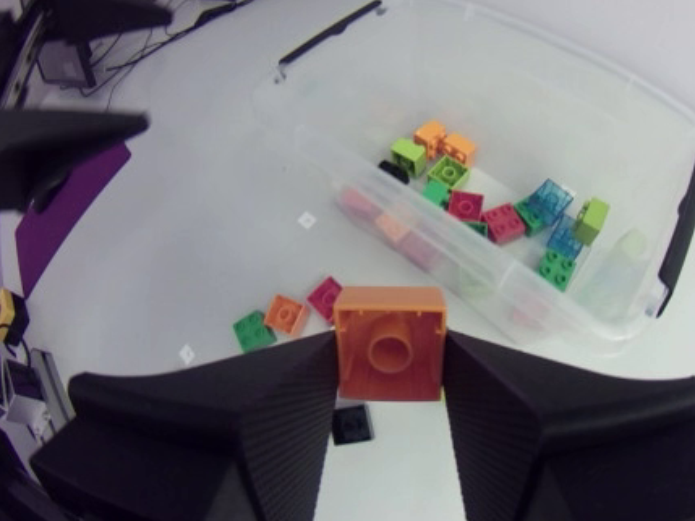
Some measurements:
<question>Find the distance between the orange brick at (x=389, y=342) and the camera. Answer in centimeters.</question>
<answer>Somewhere near 9.8 cm.</answer>
<question>What's the depth to the spot at pixel (x=138, y=88), in centimeters?</question>
<answer>The spot at pixel (x=138, y=88) sits about 64.7 cm away.</answer>
<question>The spot at pixel (x=689, y=186) vs the spot at pixel (x=99, y=107), which is nearer the lens?</question>
<answer>The spot at pixel (x=689, y=186) is nearer.</answer>
<question>From where this photo was taken, how far away is the spot at pixel (x=106, y=251), in centimeters?</question>
<answer>46.4 cm or so.</answer>
<question>The spot at pixel (x=603, y=222) and the spot at pixel (x=430, y=306): which is further from the camera?</question>
<answer>My answer is the spot at pixel (x=603, y=222).</answer>
<question>Tell me the distance from the viewpoint to the spot at pixel (x=115, y=216). Answer in centimeters.</question>
<answer>I'd say 48.8 cm.</answer>
